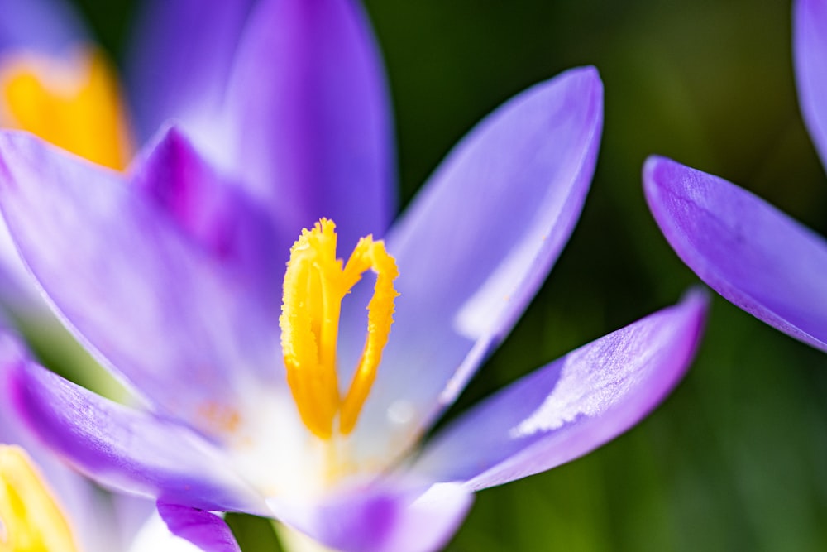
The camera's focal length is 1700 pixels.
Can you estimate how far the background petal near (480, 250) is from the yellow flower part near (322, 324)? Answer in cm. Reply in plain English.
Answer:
Straight-line distance, the yellow flower part near (322, 324) to the background petal near (480, 250): 1.5 cm.
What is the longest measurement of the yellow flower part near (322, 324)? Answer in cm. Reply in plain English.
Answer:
The estimate for the length of the yellow flower part near (322, 324) is 1.6 cm.
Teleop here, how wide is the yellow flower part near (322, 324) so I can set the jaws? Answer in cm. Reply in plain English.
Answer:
A grasp on the yellow flower part near (322, 324) requires a jaw opening of about 0.8 cm.
